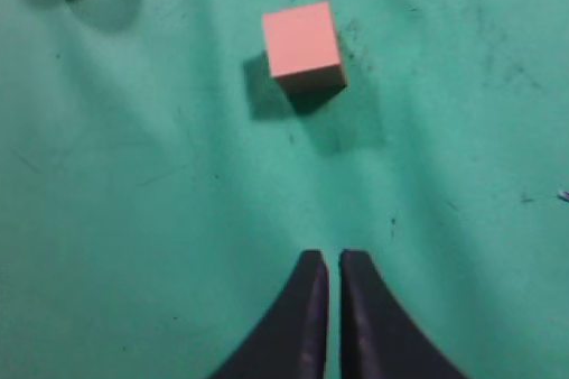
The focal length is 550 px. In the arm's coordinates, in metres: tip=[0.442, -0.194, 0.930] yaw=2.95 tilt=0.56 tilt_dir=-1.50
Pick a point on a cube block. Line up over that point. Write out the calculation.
Cube block: pixel (301, 37)
Where the gripper would land: (371, 222)
Gap right in the picture ≈ -0.028 m
Gap up in the picture ≈ 0.082 m
Picture right, in the arm's axes = (cos(yaw), sin(yaw)) = (cos(2.95), sin(2.95)) = (-0.982, 0.190)
Picture up, in the arm's axes = (-sin(yaw), cos(yaw)) = (-0.190, -0.982)
Move = gap right × picture right + gap up × picture up = -0.028 × (-0.982, 0.190) + 0.082 × (-0.190, -0.982) = (0.012, -0.086) m
New position = tip + move = (0.442, -0.194) + (0.012, -0.086) = (0.454, -0.280) m
Length of the move = √(0.012² + (-0.086)²) = 0.087 m
Already lined up (within 0.02 m)? 0.087 ≥ 0.02, so no
